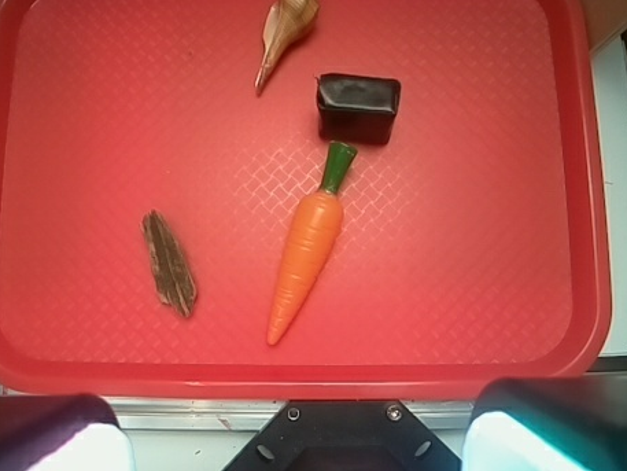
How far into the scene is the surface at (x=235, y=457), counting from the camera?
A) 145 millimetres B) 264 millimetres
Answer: B)
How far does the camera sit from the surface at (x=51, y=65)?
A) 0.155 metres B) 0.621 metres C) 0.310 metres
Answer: C)
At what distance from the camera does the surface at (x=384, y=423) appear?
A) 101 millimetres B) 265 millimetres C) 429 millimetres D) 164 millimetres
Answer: B)
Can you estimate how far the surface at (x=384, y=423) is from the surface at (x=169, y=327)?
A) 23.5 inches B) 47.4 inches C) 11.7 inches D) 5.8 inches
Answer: D)
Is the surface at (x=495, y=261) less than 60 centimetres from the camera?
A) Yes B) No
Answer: A)
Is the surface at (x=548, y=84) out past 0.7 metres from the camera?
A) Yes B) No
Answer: B)
